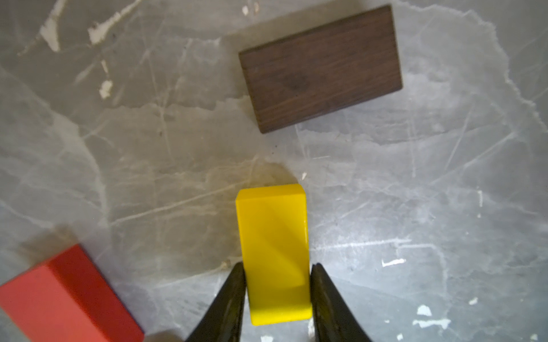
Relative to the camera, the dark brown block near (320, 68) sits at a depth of 7 cm.
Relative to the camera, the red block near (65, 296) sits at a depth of 8 cm.
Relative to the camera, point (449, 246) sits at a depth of 11 cm.
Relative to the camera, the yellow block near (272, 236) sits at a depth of 8 cm.
